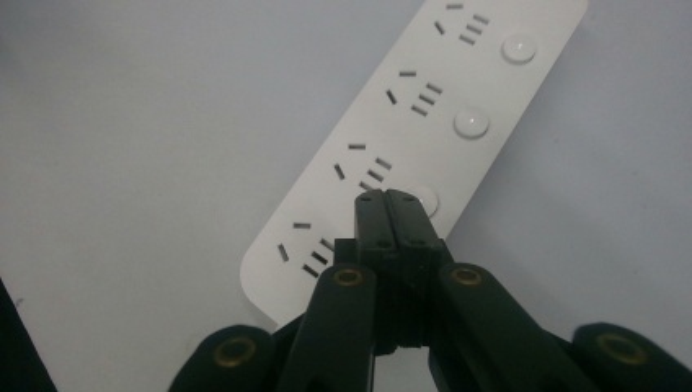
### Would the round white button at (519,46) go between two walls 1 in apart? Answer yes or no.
yes

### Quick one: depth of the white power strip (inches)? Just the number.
6.1

